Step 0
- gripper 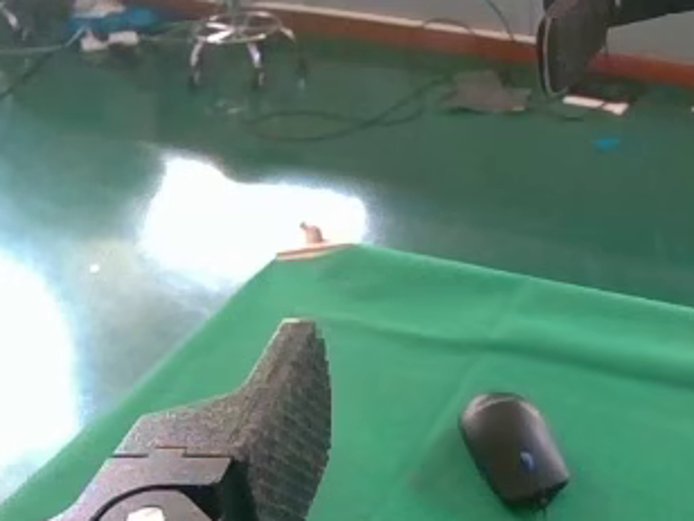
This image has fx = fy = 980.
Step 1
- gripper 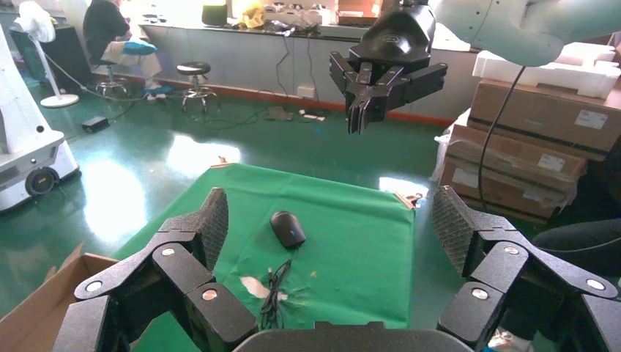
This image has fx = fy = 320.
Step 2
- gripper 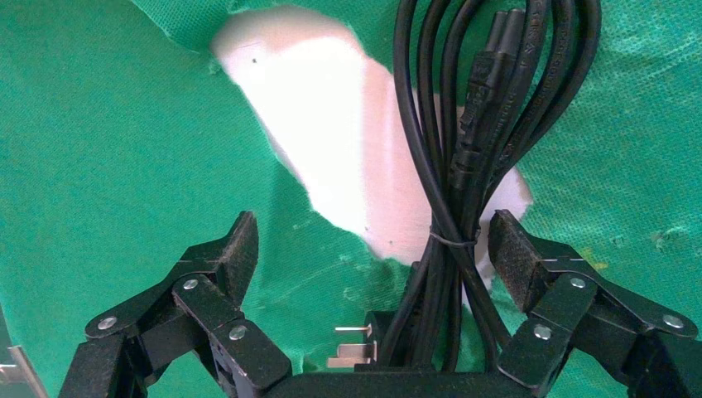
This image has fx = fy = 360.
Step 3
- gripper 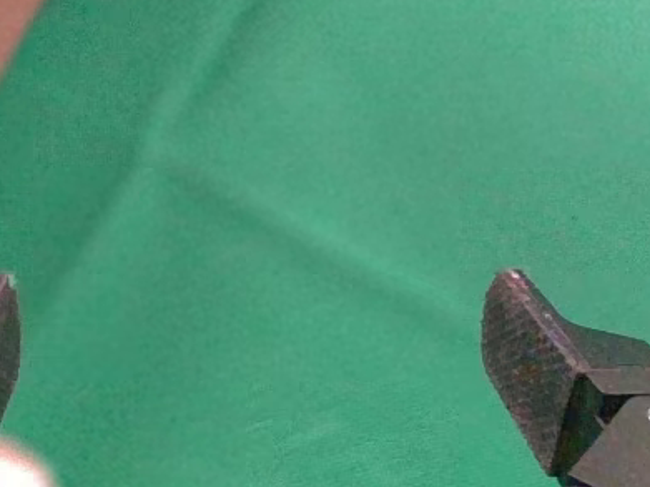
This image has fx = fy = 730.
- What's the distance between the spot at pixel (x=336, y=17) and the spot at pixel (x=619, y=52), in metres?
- Approximately 0.10 metres.
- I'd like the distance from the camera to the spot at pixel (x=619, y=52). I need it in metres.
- Estimated at 0.27 metres.
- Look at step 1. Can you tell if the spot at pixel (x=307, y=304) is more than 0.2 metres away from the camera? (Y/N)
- Y
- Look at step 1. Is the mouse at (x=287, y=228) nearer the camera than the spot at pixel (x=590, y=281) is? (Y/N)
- N
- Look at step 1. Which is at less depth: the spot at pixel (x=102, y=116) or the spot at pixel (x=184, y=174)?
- The closer one is the spot at pixel (x=184, y=174).
